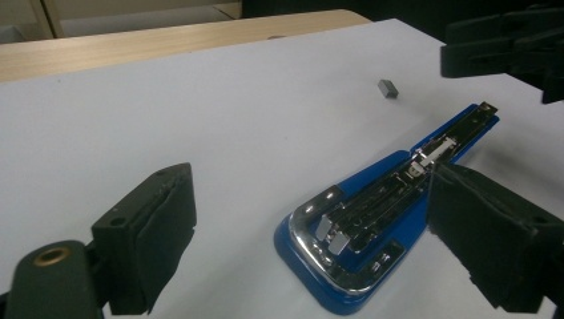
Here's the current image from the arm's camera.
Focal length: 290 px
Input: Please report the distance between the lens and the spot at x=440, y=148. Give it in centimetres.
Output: 19.9 centimetres
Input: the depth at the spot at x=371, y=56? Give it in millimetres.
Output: 369 millimetres
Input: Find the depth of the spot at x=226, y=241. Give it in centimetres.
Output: 15.3 centimetres
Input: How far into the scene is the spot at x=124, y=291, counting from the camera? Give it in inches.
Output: 2.6 inches
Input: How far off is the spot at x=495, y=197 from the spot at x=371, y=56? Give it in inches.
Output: 13.2 inches
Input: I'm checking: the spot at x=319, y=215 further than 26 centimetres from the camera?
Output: no
